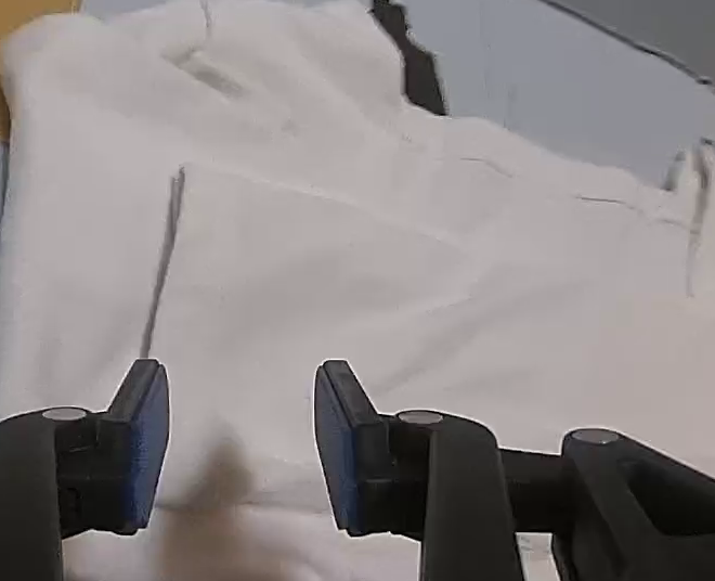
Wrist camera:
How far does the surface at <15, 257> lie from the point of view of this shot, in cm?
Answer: Estimated at 22.5 centimetres.
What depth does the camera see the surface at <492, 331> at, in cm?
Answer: It's roughly 31.4 centimetres from the lens.
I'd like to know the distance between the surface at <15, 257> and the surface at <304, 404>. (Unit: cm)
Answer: The distance is about 10.2 centimetres.
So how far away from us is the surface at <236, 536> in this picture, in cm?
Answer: About 22.9 centimetres.
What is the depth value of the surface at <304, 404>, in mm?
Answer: Roughly 259 millimetres.
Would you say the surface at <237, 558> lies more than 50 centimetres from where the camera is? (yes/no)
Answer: no
